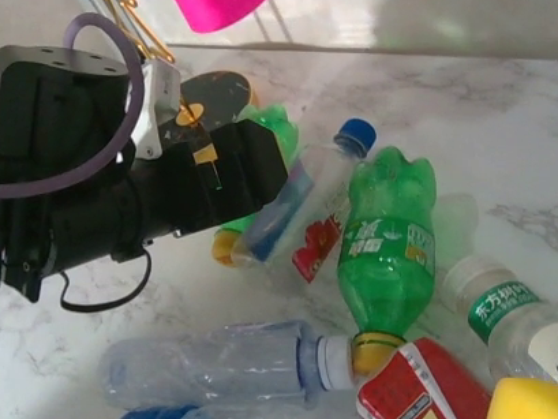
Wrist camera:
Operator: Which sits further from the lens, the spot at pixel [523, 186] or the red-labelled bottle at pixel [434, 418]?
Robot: spot at pixel [523, 186]
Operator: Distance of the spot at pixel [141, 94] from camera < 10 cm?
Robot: no
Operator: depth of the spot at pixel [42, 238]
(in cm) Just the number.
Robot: 27.2
